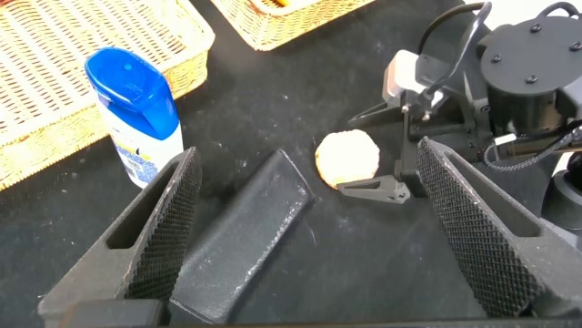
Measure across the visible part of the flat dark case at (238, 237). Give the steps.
Actual size ~ 6.4 cm
Opposite edges: (215, 221), (269, 258)
Size in the image = sqrt((269 - 215)**2 + (258 - 221)**2) = 65 px
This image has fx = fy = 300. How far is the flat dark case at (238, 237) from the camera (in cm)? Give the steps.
Distance = focal length * actual size / size in the image = 300 * 6.4 / 65 = 29.5 cm
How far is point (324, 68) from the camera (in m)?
0.445
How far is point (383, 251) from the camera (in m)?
0.360
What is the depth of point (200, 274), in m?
0.254
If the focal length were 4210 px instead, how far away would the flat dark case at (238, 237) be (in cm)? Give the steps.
Distance = focal length * actual size / size in the image = 4210 * 6.4 / 65 = 414.5 cm
